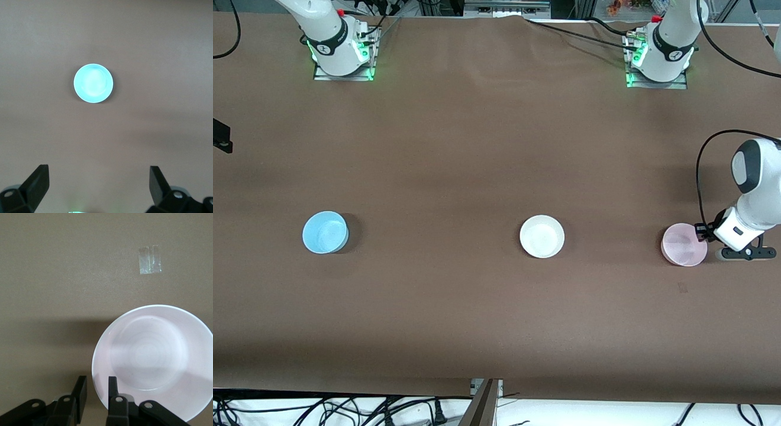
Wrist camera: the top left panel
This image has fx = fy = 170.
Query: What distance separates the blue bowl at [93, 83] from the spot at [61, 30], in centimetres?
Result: Around 18.9 centimetres, point to point.
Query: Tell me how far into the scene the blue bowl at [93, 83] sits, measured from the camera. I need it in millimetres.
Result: Around 567 millimetres.
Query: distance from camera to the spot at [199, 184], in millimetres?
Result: Maybe 656 millimetres.
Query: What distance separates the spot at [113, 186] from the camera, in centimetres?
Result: Its depth is about 66.0 centimetres.
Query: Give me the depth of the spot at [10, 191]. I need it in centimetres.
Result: The camera is 11.6 centimetres from the spot at [10, 191].
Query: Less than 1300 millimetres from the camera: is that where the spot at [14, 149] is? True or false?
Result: True.
